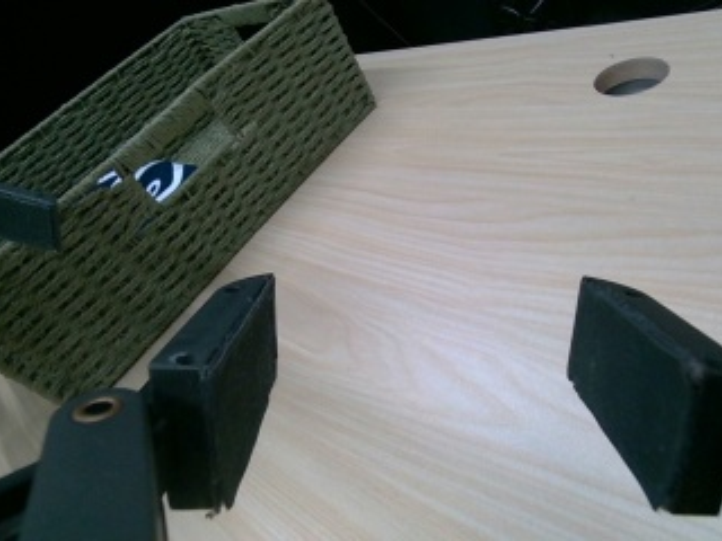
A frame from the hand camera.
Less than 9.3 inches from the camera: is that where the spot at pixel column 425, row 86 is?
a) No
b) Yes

a)

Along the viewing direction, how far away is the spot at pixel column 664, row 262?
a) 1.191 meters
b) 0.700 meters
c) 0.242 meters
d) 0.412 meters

c)

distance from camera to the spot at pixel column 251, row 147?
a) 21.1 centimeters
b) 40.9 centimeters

b)

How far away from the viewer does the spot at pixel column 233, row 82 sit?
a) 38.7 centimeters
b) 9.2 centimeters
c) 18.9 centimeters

a)

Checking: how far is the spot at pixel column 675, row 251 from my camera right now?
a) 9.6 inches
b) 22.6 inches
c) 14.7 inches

a)

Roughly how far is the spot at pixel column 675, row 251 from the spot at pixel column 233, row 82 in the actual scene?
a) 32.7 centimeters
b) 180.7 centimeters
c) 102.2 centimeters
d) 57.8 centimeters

a)

